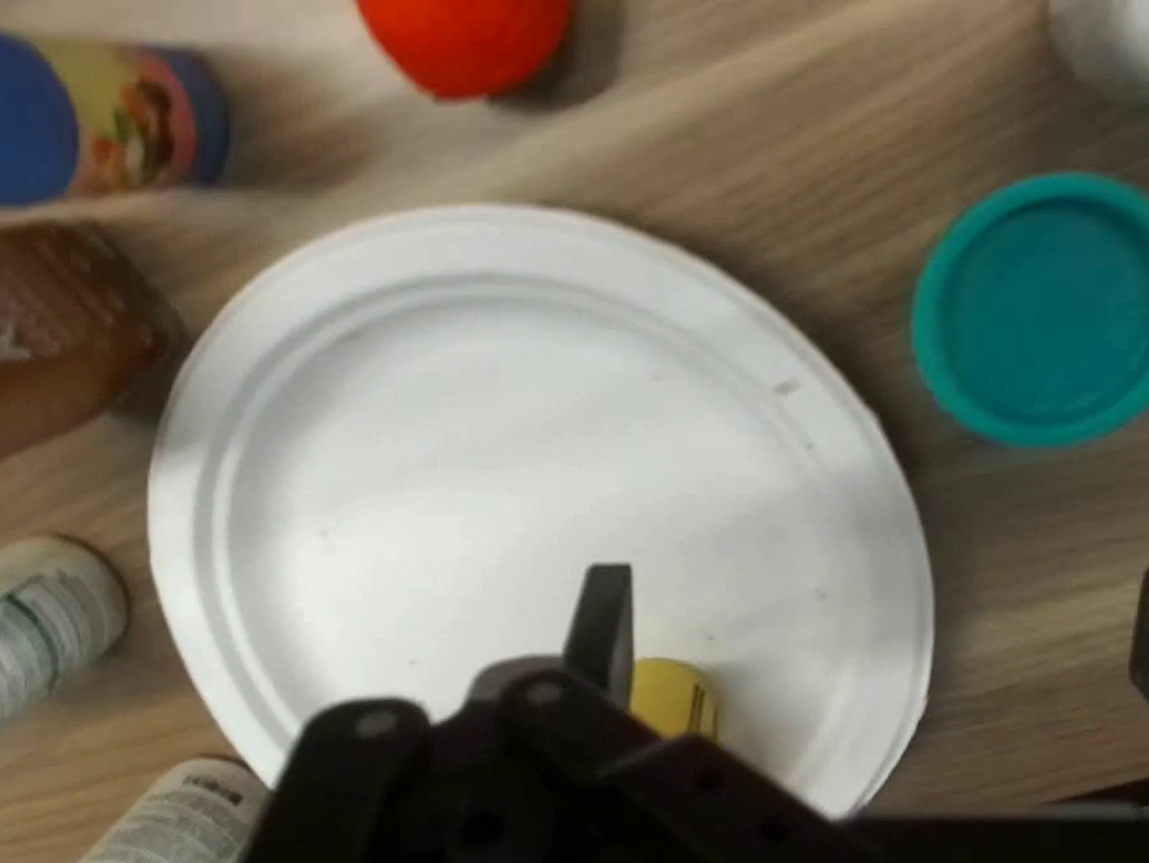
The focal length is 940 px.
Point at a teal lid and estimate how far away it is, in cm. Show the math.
Pixel: (1057, 287)
Endpoints: (1055, 175), (1055, 444)
Size in the image = 444 - 175 = 269 px
Physical size ≈ 5.0 cm
Distance = focal length · physical size / size in the image = 940 · 5.0 / 269 = 17.5 cm
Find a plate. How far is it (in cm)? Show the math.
Pixel: (496, 403)
Endpoints: (151, 479), (919, 525)
Size in the image = √((919 - 151)² + (525 - 479)²) = 769 px
Physical size ≈ 20.5 cm
Distance = focal length · physical size / size in the image = 940 · 20.5 / 769 = 25.1 cm
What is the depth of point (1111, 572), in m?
0.25
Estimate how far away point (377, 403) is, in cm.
25.6
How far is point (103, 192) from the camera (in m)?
0.21
